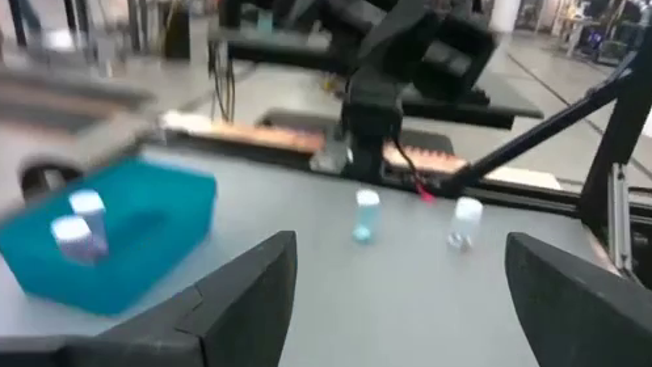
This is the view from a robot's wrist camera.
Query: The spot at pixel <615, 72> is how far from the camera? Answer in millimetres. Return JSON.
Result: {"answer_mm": 542}
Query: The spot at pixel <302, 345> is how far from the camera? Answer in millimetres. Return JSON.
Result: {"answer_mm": 401}
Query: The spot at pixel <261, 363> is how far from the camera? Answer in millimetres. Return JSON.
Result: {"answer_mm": 83}
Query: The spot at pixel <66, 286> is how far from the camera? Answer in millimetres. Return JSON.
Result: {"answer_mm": 410}
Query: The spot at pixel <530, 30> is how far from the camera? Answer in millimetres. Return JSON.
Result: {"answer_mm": 4220}
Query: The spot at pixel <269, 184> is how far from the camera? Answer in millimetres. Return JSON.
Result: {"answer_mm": 657}
